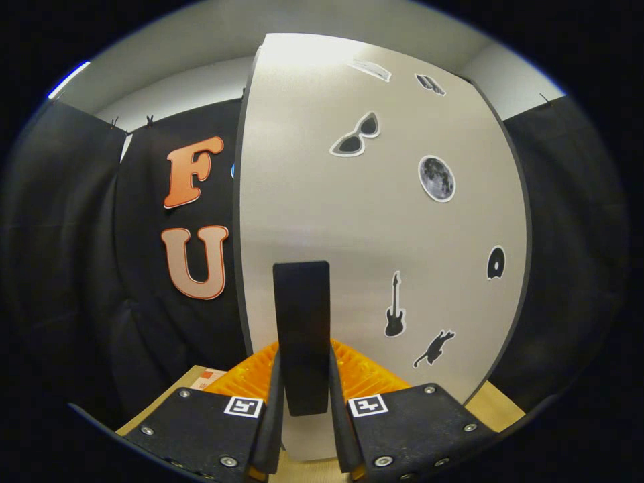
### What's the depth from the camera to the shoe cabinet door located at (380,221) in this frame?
0.171 metres

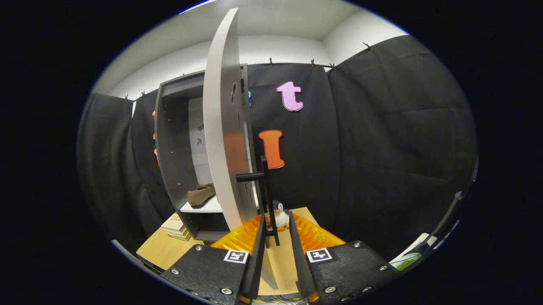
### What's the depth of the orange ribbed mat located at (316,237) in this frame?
0.092 metres

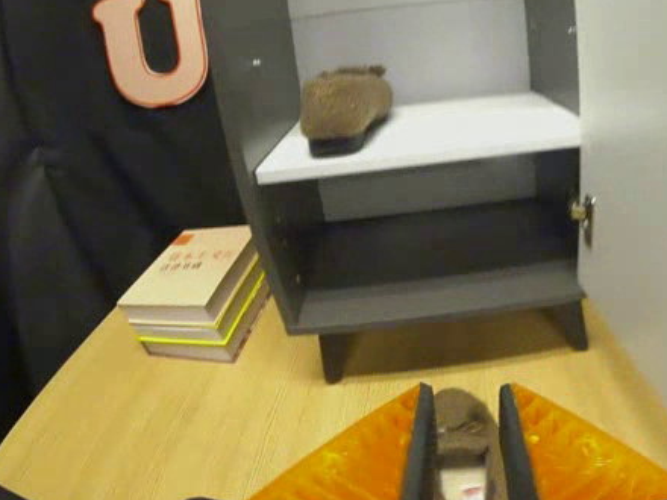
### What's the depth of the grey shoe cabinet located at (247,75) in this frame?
0.483 metres

